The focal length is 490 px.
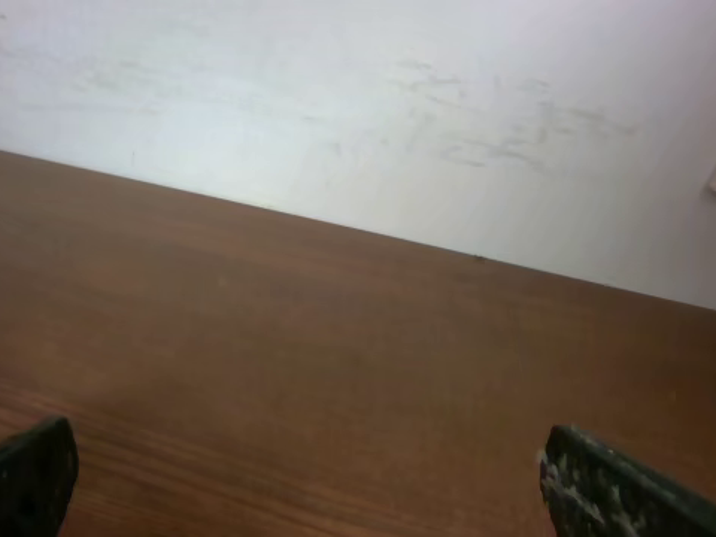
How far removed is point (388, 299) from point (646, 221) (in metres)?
0.336

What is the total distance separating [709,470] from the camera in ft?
1.246

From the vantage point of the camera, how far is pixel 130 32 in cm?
55.4

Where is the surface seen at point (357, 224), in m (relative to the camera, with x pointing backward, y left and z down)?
(-0.636, 0.002, -0.057)

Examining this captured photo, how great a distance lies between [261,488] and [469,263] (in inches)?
16.24

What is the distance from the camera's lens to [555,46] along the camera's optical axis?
526 mm

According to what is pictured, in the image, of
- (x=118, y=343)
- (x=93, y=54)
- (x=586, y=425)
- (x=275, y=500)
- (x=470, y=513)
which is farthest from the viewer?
(x=93, y=54)

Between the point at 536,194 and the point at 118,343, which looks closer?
the point at 118,343

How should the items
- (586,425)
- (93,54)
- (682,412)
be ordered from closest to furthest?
(586,425), (682,412), (93,54)

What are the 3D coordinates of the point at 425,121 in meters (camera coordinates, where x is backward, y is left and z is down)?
(-0.571, -0.078, -0.171)

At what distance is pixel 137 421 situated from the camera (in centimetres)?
29.8

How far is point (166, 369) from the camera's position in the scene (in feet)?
1.130

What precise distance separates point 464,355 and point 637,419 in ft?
0.471

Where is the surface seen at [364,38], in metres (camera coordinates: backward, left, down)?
(-0.538, -0.007, -0.256)

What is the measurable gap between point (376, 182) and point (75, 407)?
0.423 metres

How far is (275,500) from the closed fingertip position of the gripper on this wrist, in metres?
0.208

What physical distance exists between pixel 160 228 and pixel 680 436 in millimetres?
527

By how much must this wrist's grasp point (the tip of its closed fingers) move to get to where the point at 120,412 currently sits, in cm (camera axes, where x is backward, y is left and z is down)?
(-20.6, 14.5, 5.9)

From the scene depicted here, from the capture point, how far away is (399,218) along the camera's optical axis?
0.627 metres

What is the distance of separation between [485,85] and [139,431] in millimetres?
486

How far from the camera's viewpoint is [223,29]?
21.44 inches

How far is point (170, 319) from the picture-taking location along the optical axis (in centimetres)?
39.4

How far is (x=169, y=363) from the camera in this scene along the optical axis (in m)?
0.350

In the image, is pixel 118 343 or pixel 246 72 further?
pixel 246 72

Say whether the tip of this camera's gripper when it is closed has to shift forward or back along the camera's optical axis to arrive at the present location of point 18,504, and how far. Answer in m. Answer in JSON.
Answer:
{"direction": "back", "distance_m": 0.022}

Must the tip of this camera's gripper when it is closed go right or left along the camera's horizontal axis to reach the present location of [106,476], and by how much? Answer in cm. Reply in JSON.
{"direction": "left", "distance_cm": 13.3}

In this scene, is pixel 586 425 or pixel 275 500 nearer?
pixel 275 500
